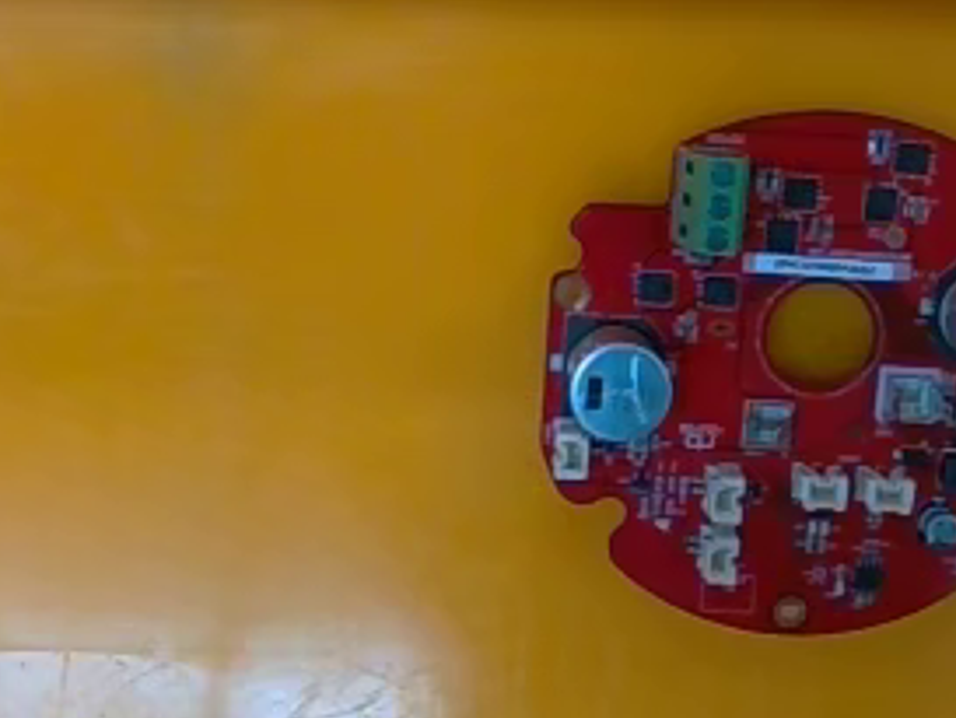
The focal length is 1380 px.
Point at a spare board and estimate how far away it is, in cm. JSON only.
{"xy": [810, 369], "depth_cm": 23.5}
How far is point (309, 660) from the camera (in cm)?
26.3
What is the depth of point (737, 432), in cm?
23.4
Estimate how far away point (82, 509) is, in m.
0.250
